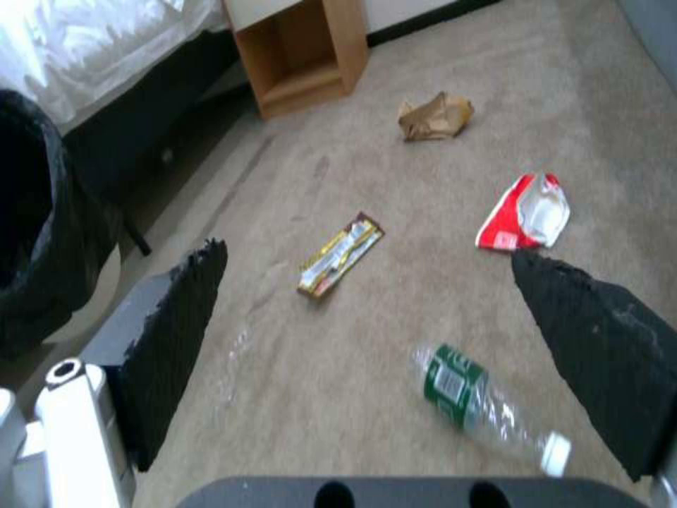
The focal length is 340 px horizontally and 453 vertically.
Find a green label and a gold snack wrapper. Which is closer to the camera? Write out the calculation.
Green label: pixel (452, 376), depth ≈ 38.8 cm
Gold snack wrapper: pixel (323, 270), depth ≈ 66.0 cm
Depths: 38.8 < 66.0
Answer: green label
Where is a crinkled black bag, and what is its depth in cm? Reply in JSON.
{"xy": [60, 233], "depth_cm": 42.5}
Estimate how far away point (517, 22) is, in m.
1.133
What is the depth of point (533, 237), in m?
0.532
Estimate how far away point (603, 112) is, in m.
0.683
